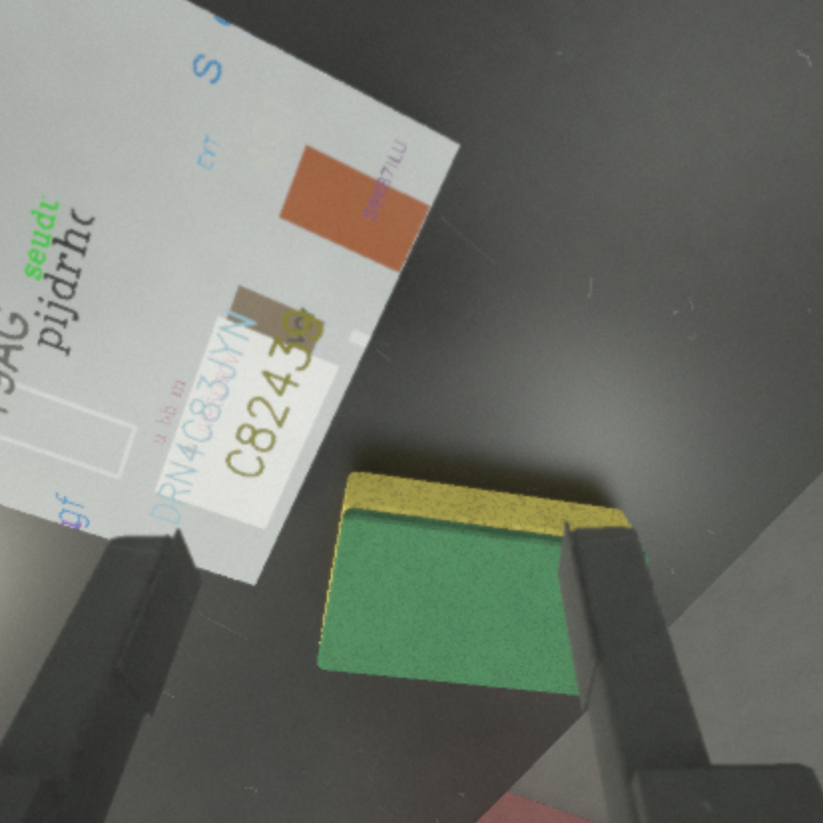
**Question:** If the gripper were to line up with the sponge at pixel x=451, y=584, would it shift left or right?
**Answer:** right

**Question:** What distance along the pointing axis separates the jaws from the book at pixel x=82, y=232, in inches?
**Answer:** 2.5 in

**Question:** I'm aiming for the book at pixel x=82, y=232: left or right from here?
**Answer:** left

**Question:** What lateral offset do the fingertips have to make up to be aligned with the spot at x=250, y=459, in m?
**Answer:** left: 0.042 m

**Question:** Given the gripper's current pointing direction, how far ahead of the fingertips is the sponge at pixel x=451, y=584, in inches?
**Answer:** 1.9 in

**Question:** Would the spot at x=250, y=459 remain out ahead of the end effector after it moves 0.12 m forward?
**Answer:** no

